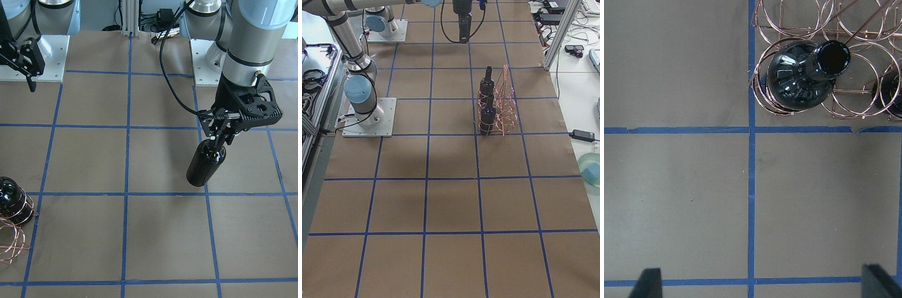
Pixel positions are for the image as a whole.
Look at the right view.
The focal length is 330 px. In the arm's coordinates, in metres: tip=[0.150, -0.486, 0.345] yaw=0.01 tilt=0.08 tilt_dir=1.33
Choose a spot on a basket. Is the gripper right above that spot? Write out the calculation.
Basket: pixel (789, 14)
Spot straight below the gripper: (739, 186)
Offset right in the image ≈ 0.081 m
Offset up in the image ≈ 0.259 m
Image right, in the arm's axes = (cos(yaw), sin(yaw)) = (cos(0.01), sin(0.01)) = (1.000, 0.010)
Image up, in the arm's axes = (-sin(yaw), cos(yaw)) = (-0.010, 1.000)
Move = offset right · image right + offset up · image up = 0.081 · (1.000, 0.010) + 0.259 · (-0.010, 1.000) = (0.078, 0.260) m
Target = tip + move = (0.150, -0.486) + (0.078, 0.260) = (0.228, -0.226) m
Distance to move = √(0.078² + 0.260²) = 0.271 m
Lined up (within 0.02 m)? 0.271 ≥ 0.02, so no
